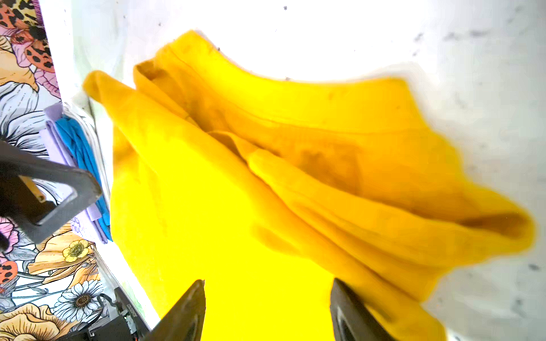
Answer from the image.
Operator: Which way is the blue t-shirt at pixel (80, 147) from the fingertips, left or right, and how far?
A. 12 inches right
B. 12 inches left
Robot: B
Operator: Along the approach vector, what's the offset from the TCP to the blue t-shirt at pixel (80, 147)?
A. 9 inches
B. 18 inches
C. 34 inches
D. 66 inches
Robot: A
